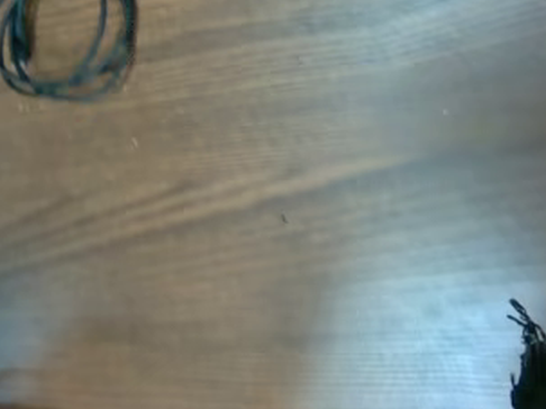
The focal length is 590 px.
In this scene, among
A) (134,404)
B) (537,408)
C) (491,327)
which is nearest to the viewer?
(537,408)

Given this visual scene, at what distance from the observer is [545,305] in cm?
32.7

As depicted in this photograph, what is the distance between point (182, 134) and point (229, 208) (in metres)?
0.056

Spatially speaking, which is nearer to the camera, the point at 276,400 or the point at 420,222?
the point at 420,222

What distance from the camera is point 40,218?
435 mm

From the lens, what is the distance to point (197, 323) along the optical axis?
41.4cm

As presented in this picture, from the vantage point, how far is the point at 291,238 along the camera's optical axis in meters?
0.367

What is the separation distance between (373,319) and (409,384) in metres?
0.046

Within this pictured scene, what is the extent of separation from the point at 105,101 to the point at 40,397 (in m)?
0.275

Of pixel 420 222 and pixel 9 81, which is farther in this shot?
pixel 9 81

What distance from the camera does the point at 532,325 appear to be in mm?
333

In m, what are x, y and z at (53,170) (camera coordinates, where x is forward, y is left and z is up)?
(0.416, 0.161, 0.025)

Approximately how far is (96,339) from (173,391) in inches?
2.86

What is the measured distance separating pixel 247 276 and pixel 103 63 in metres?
0.169

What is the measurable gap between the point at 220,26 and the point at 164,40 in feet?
0.128

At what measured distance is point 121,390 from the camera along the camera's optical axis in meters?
0.461

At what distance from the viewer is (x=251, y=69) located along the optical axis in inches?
13.36

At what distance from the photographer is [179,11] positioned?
1.126 feet

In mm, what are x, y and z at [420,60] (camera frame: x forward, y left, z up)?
(306, -77, 76)

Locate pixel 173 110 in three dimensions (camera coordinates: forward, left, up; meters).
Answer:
(0.366, 0.063, 0.060)

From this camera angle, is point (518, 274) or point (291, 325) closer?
point (518, 274)

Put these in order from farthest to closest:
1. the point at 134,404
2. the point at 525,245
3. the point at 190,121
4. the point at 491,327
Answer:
the point at 134,404
the point at 190,121
the point at 491,327
the point at 525,245

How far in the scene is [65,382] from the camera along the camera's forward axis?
482 millimetres
